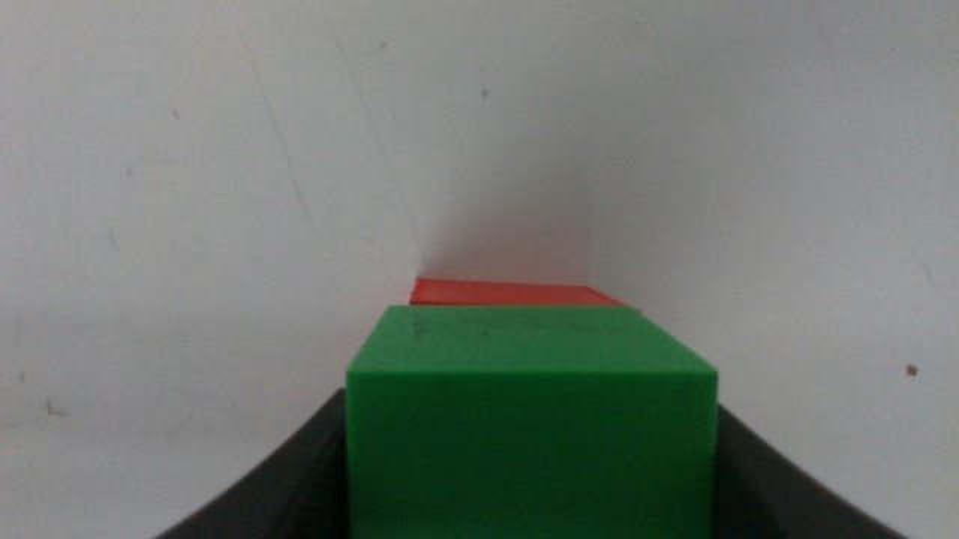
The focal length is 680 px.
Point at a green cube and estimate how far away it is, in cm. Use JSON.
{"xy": [531, 410], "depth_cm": 9.5}
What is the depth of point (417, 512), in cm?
9.6
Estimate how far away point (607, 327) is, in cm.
13.0
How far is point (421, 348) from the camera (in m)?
0.111
